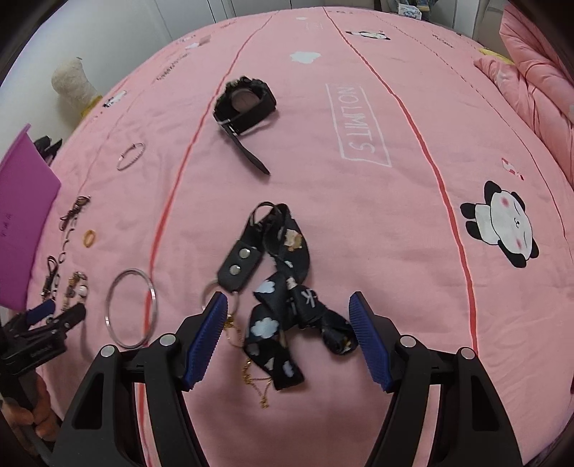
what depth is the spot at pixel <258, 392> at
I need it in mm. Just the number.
115
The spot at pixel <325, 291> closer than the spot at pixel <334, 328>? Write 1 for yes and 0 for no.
0
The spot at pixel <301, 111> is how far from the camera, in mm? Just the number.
211
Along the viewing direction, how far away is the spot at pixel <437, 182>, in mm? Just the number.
156
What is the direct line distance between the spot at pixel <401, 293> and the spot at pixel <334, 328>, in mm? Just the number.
53
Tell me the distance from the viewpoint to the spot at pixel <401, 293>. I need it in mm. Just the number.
127
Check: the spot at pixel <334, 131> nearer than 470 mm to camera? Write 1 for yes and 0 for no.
1
